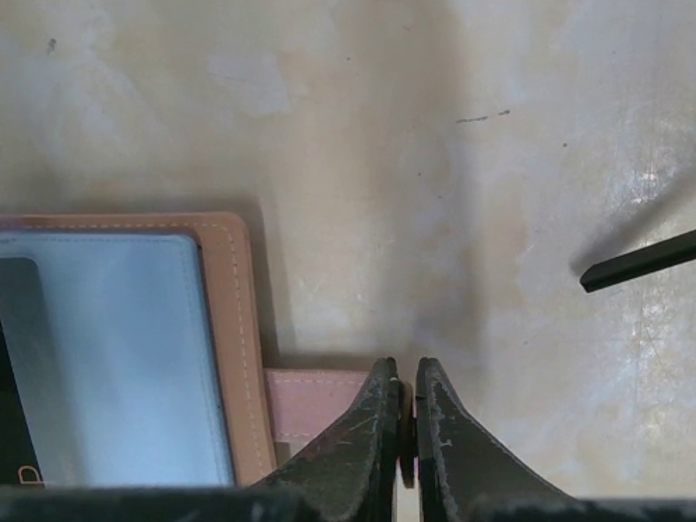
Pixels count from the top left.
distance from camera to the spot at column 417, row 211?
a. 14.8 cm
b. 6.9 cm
a

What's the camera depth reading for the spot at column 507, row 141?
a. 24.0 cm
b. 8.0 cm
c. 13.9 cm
c

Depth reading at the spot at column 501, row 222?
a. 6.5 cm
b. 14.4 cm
b

